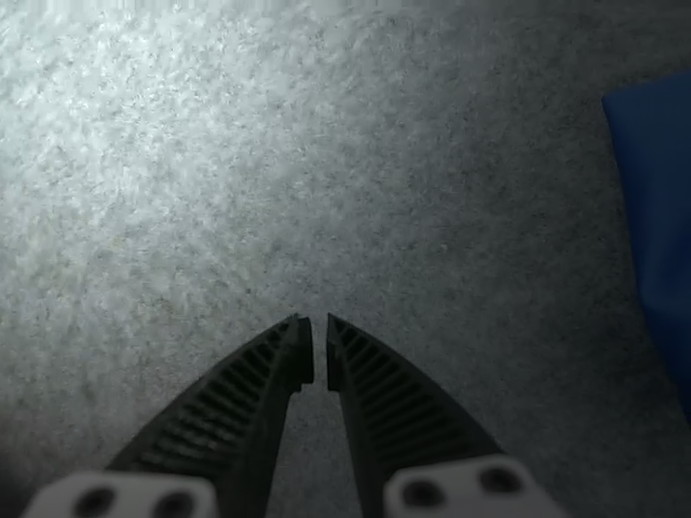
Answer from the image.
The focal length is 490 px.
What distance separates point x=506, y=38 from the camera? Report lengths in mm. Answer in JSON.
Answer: {"value_mm": 212}
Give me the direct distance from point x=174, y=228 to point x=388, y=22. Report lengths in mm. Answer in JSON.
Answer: {"value_mm": 146}
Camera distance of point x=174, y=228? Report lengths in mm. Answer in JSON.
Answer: {"value_mm": 254}
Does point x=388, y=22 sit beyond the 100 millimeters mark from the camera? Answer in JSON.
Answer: {"value": true}
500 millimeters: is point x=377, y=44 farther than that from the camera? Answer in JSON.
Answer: {"value": false}
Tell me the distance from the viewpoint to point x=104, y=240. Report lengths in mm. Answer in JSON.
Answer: {"value_mm": 267}
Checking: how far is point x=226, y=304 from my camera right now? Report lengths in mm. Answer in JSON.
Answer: {"value_mm": 243}
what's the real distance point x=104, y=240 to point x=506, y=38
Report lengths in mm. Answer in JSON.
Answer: {"value_mm": 224}
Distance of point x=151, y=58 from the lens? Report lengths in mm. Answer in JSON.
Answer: {"value_mm": 266}
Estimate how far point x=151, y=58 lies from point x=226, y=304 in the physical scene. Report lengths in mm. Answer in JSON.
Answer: {"value_mm": 140}
